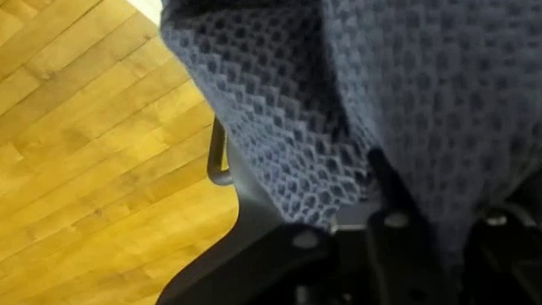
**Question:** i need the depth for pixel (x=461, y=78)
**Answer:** 5.2 inches.

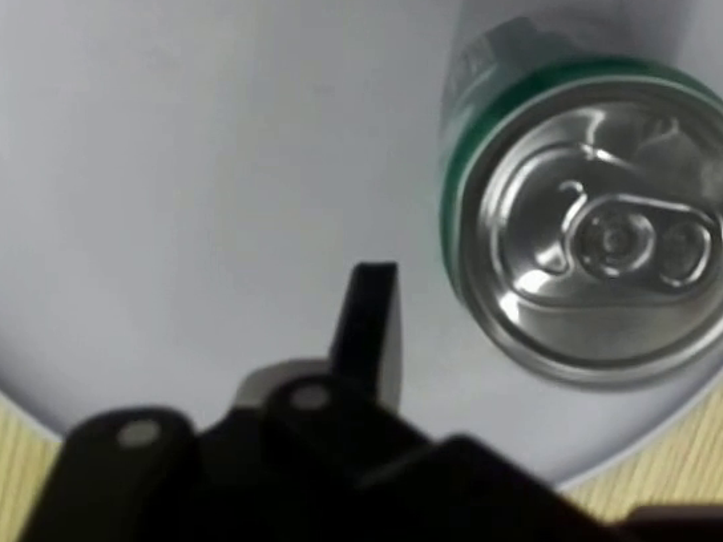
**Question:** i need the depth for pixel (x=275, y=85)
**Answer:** 10.2 inches.

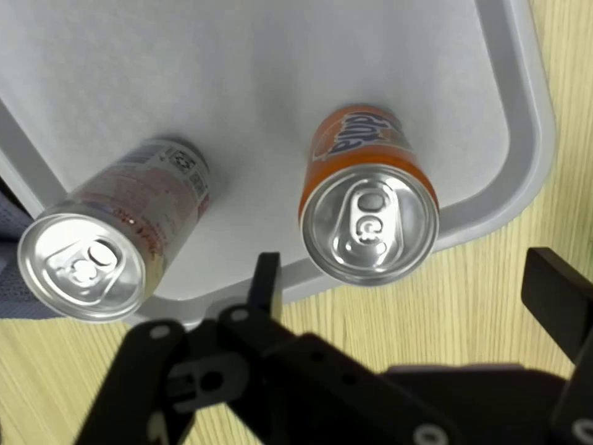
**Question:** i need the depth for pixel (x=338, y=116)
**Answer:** 9.5 inches.

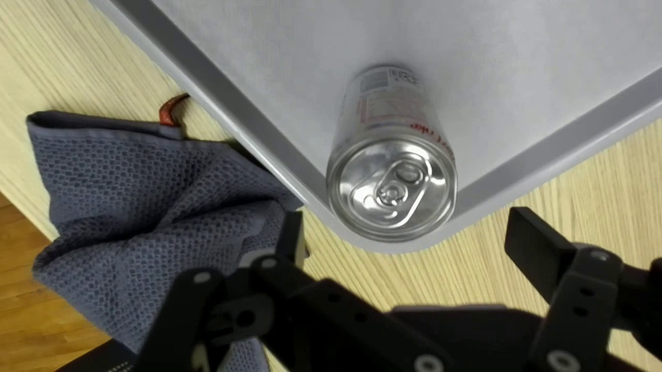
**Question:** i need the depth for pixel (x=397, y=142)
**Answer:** 5.8 inches.

